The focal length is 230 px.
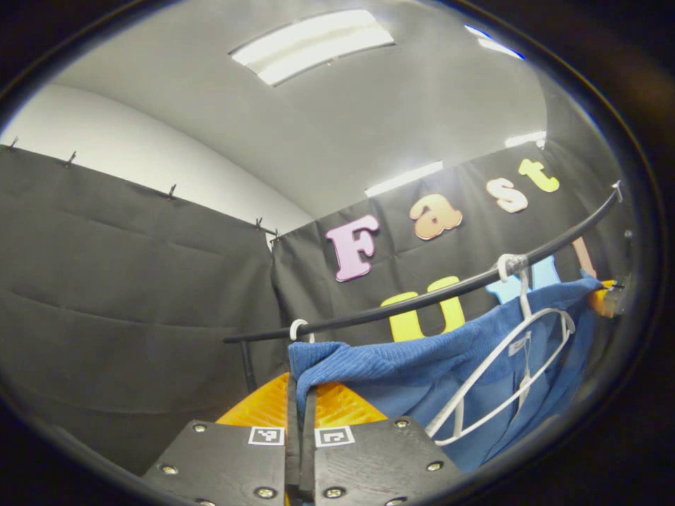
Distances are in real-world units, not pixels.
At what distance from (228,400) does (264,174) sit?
7.162 feet

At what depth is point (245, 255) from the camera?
1.123 meters

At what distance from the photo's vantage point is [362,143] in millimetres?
2027

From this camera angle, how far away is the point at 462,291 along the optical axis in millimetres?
230

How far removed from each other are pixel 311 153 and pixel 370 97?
0.891m

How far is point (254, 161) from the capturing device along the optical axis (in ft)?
6.356

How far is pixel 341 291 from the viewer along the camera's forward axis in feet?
3.329

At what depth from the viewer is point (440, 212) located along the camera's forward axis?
0.971 meters

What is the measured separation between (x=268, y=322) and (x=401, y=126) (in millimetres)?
2235

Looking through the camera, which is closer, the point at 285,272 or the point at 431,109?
the point at 285,272

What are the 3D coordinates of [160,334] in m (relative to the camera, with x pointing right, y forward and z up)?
(-0.562, 0.519, -0.312)

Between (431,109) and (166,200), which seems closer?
(166,200)

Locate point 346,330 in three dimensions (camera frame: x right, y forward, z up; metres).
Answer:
(0.047, 0.896, -0.368)

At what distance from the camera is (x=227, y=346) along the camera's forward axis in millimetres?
730

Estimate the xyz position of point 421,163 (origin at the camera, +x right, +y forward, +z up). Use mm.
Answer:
(1049, 2365, 1188)

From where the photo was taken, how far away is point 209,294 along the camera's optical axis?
0.796 m

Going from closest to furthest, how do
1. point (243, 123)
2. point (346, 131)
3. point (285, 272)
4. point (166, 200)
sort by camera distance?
point (166, 200)
point (285, 272)
point (243, 123)
point (346, 131)

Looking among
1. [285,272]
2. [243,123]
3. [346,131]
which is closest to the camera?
[285,272]

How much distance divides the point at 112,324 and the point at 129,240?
37.1cm

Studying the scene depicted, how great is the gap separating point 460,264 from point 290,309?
2.701 ft

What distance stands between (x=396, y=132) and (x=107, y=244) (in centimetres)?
244.3

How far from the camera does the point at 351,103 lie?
1.583 metres

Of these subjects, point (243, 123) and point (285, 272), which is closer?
point (285, 272)
